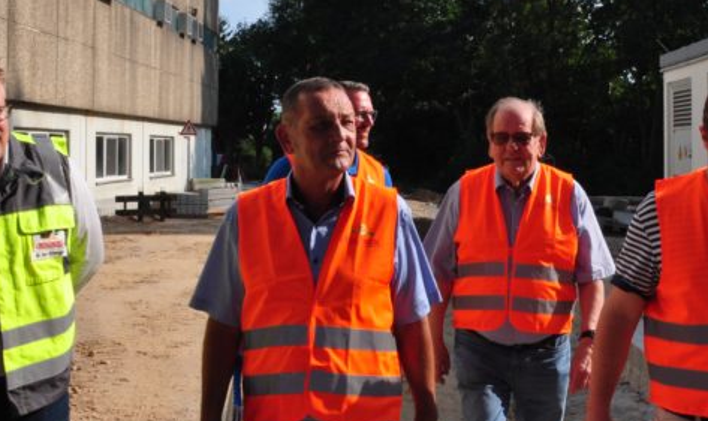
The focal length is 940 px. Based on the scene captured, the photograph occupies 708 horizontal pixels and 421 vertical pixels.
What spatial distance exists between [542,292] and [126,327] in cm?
721

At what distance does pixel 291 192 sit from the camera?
122 inches

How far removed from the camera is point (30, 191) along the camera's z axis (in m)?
3.37

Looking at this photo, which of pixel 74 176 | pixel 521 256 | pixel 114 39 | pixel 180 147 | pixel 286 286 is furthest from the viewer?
pixel 180 147

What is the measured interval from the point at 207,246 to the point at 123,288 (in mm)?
5323

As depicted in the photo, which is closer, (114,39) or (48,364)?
(48,364)

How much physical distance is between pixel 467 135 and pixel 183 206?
1882cm

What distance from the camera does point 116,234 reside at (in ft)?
66.4

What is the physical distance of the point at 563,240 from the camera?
4.44m

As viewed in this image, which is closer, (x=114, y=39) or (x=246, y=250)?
(x=246, y=250)

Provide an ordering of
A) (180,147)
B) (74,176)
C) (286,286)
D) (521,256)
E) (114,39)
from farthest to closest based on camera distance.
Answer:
(180,147), (114,39), (521,256), (74,176), (286,286)

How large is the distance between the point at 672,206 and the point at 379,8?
146 feet

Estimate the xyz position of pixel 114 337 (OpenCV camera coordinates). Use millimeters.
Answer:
(-2530, 1345, 10018)

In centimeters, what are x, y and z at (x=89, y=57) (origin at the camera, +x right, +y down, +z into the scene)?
(-588, -339, 2106)

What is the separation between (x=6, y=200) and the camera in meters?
3.29

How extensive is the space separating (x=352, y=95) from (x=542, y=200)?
1.19 meters

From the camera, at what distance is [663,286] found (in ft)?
10.1

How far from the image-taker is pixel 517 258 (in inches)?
173

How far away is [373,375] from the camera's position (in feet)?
9.67

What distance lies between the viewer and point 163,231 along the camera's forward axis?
68.9 feet

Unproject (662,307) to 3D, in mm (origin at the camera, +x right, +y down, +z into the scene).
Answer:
(1017, 321, 3082)

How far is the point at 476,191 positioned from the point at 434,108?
136ft

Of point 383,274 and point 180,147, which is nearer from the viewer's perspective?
point 383,274
